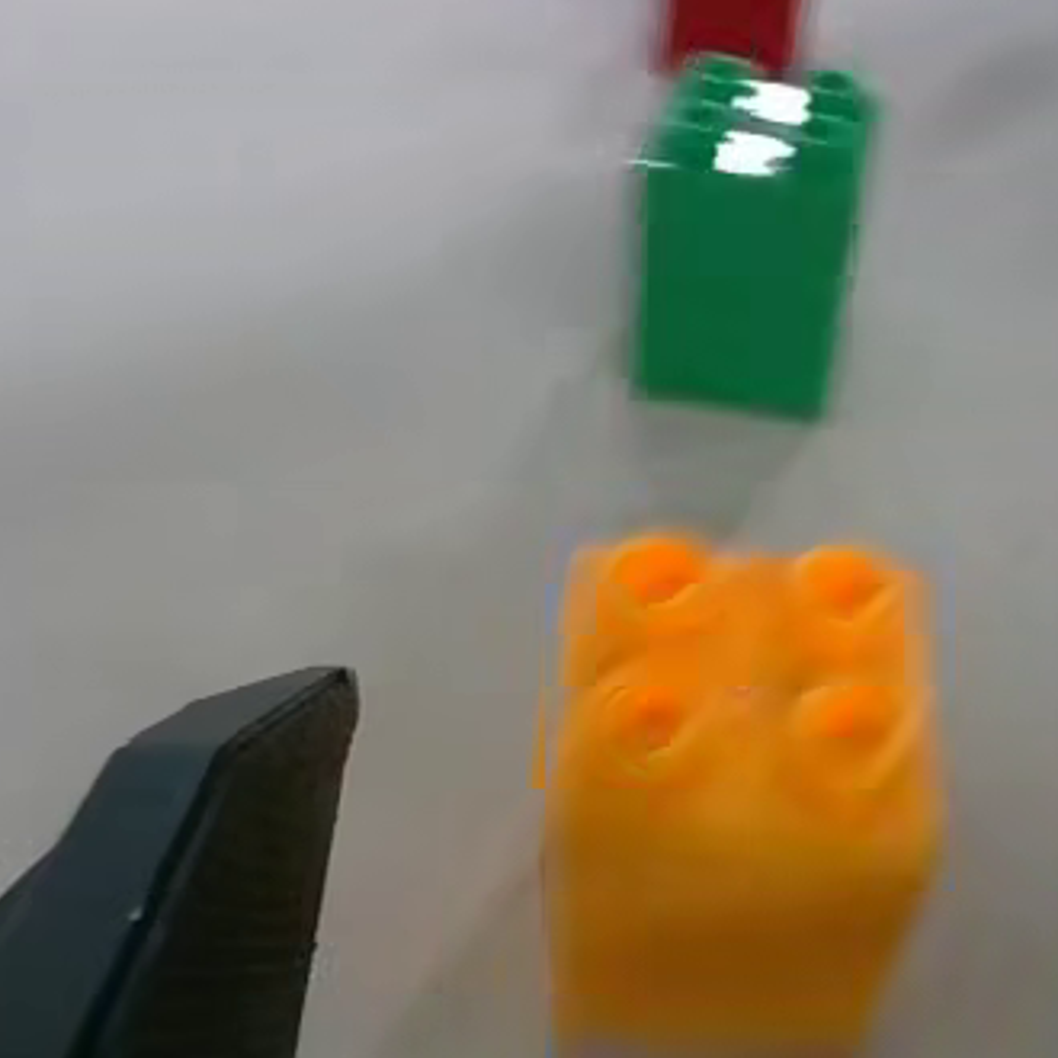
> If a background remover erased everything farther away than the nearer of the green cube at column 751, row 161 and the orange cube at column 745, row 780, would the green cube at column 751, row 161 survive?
No.
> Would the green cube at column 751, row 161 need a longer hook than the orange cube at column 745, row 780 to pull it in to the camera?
Yes.
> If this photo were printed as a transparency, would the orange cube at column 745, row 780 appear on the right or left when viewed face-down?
Left.
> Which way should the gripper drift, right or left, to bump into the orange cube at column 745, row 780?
Right.
